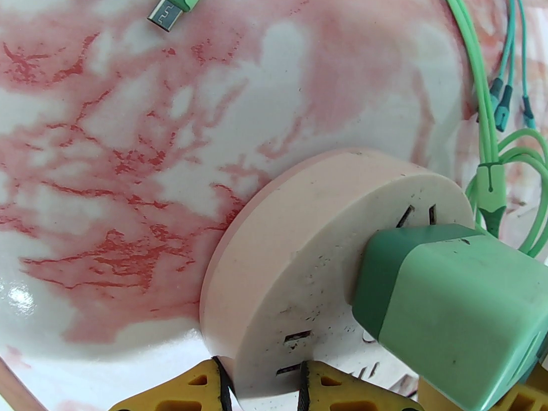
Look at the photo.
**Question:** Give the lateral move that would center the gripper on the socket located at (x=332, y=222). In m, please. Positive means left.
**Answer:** -0.020

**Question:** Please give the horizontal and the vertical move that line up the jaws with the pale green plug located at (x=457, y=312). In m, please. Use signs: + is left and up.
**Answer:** [-0.042, 0.039]

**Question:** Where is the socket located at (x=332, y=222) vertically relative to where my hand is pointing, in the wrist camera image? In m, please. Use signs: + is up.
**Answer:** 0.048

